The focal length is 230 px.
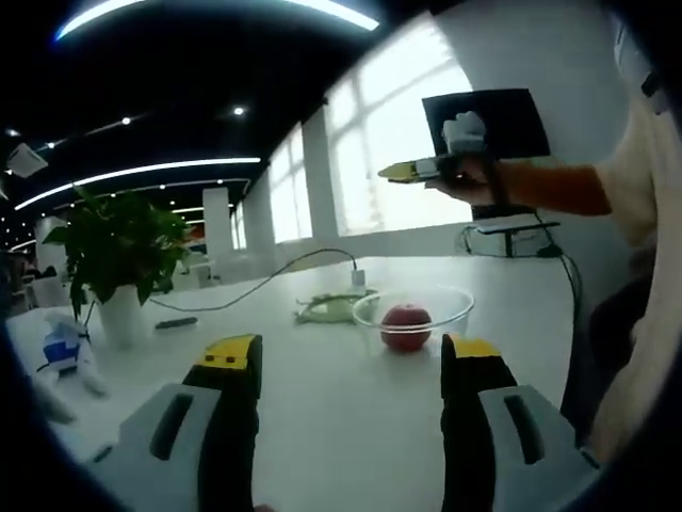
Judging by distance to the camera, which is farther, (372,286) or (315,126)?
(315,126)

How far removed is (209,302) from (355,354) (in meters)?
0.61

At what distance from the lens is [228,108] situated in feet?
7.78

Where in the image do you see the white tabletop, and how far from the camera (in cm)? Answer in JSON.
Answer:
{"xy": [320, 405], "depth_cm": 18.2}

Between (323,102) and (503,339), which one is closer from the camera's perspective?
(503,339)

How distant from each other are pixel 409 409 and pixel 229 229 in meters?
5.54

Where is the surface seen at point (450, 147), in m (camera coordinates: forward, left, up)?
(0.313, -0.163, 0.155)

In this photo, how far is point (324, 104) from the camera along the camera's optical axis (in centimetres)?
245.0

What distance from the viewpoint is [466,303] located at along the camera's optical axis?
0.26 metres

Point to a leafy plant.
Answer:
[117, 245]

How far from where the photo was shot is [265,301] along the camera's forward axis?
0.63 metres

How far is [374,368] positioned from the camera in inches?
9.59

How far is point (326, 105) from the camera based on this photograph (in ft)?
8.01

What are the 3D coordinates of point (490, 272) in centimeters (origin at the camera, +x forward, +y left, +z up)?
(57.4, -42.5, -8.5)

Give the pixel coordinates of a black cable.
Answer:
(266,280)

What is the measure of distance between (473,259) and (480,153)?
2.069ft

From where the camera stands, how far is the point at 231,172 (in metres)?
4.44

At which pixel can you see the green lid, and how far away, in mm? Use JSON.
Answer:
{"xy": [330, 309], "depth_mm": 495}

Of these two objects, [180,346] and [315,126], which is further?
[315,126]

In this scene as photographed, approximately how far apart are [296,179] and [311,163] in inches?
21.72

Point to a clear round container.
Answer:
(413, 309)

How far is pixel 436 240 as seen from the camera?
1539mm
